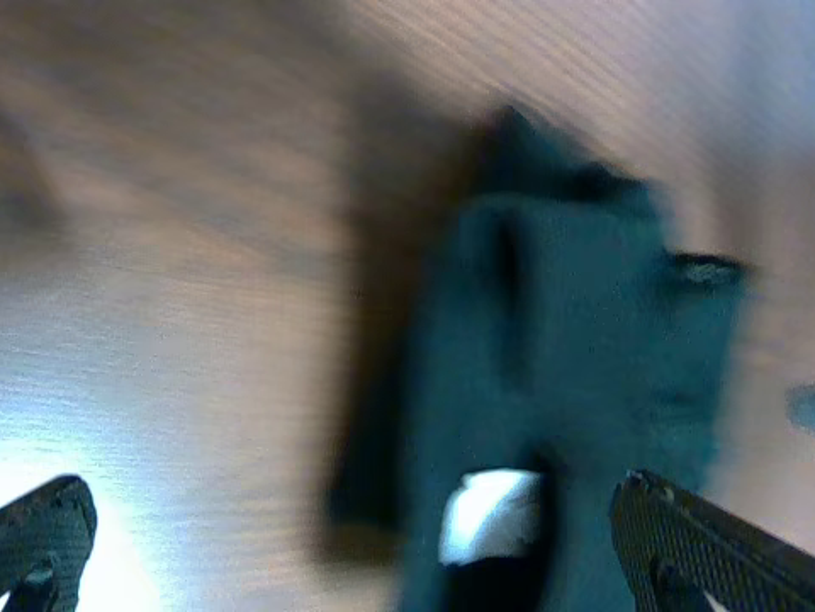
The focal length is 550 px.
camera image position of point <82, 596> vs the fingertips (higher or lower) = Lower.
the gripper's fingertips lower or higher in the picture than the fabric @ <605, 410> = Lower.
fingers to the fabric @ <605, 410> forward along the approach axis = 10.7 cm.
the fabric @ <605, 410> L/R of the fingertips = Right.
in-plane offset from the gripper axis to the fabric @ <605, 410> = Right: 10.0 cm and down: 6.1 cm.
